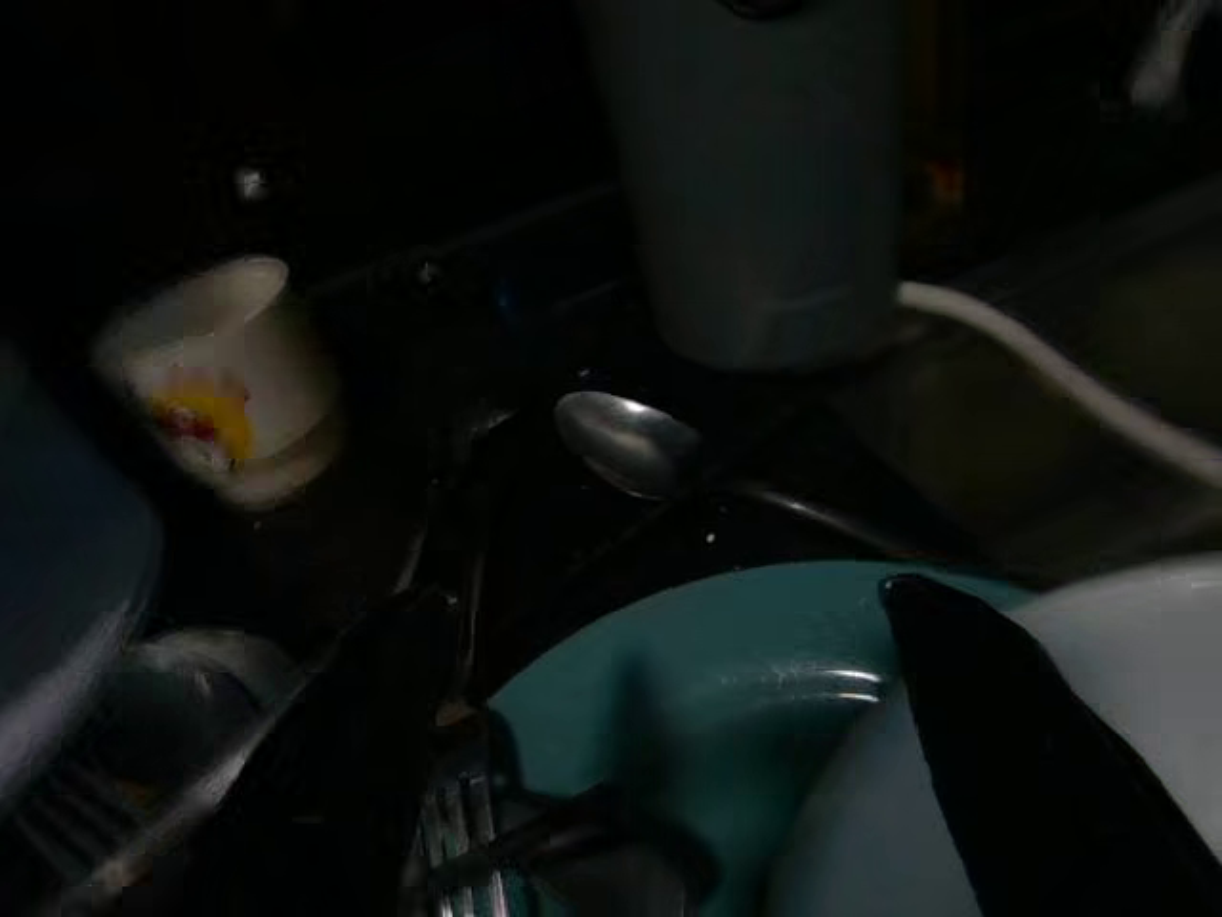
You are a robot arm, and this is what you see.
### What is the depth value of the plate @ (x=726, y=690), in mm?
Maybe 216 millimeters.

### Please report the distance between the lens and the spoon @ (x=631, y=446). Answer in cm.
Close to 29.5 centimeters.

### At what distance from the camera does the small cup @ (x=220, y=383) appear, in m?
Somewhere near 0.304 meters.

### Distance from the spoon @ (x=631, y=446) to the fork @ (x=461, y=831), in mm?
The distance is about 152 millimeters.

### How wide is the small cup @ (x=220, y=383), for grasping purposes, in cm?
roughly 7.3 centimeters

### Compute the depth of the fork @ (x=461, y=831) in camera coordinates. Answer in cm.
About 18.2 centimeters.

